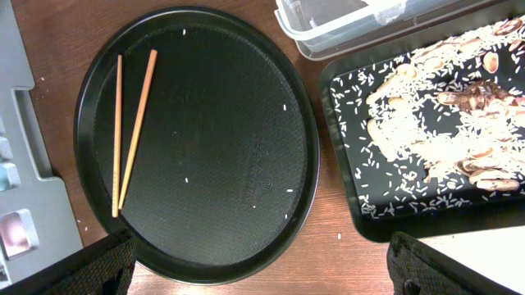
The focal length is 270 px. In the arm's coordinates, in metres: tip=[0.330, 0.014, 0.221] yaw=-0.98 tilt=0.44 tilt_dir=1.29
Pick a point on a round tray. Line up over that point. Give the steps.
Round tray: at (223, 183)
Where the gripper would land: (316, 162)
Gap right in the picture: about -0.120 m
Gap up in the picture: about -0.036 m
Picture right, in the arm's axes = (cos(yaw), sin(yaw)) = (cos(-0.98), sin(-0.98)) = (0.557, -0.830)
Picture up, in the arm's axes = (-sin(yaw), cos(yaw)) = (0.830, 0.557)
Move = gap right * picture right + gap up * picture up = -0.120 * (0.557, -0.830) + (-0.036) * (0.830, 0.557) = (-0.097, 0.080) m
New position = tip + move = (0.330, 0.014) + (-0.097, 0.080) = (0.233, 0.094) m
Distance to move = sqrt((-0.097)^2 + 0.080^2) = 0.126 m
Lined up before the move (within 0.02 m)? 0.126 >= 0.02, so no
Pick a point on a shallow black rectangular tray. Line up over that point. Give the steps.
Shallow black rectangular tray: at (495, 214)
Where the gripper would land: (316, 162)
Gap right in the picture: about 0.167 m
Gap up in the picture: about -0.041 m
Picture right, in the arm's axes = (cos(yaw), sin(yaw)) = (cos(-0.98), sin(-0.98)) = (0.557, -0.830)
Picture up, in the arm's axes = (-sin(yaw), cos(yaw)) = (0.830, 0.557)
Move = gap right * picture right + gap up * picture up = 0.167 * (0.557, -0.830) + (-0.041) * (0.830, 0.557) = (0.059, -0.161) m
New position = tip + move = (0.330, 0.014) + (0.059, -0.161) = (0.389, -0.147) m
Distance to move = sqrt(0.059^2 + (-0.161)^2) = 0.171 m
Lined up before the move (within 0.02 m)? 0.171 >= 0.02, so no
